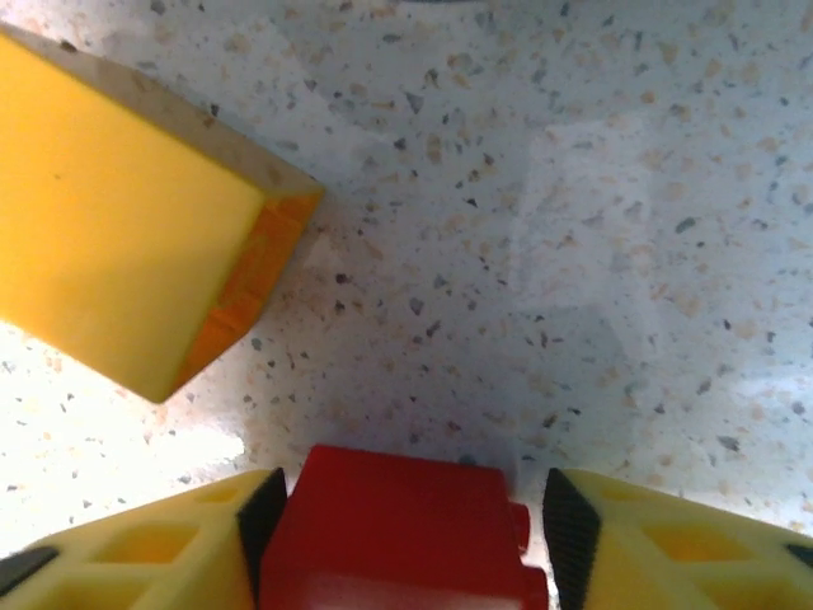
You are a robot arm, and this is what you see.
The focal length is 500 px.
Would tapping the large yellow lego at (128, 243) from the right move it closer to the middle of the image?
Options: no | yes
no
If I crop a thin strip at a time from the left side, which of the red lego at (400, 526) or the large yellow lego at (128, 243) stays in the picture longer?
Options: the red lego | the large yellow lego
the red lego
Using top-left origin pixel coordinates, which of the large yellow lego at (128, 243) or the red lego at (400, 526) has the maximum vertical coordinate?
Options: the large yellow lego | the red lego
the red lego
